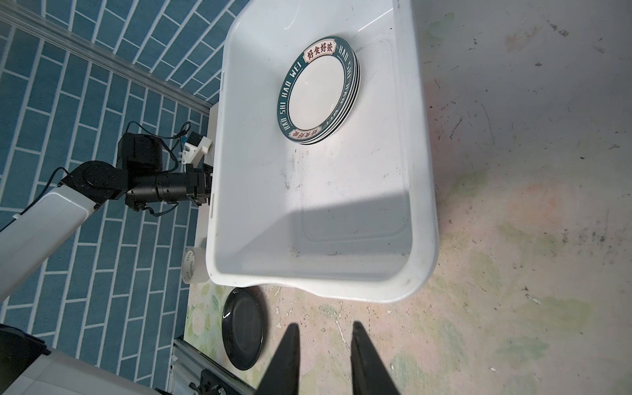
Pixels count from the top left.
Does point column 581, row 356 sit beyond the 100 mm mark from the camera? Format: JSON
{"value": true}
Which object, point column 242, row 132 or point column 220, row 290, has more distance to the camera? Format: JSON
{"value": "point column 220, row 290"}
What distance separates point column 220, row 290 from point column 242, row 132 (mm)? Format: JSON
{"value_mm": 391}
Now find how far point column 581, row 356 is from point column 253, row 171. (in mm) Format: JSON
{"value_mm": 439}
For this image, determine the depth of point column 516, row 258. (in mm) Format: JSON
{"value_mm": 231}
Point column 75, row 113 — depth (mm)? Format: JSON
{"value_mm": 563}
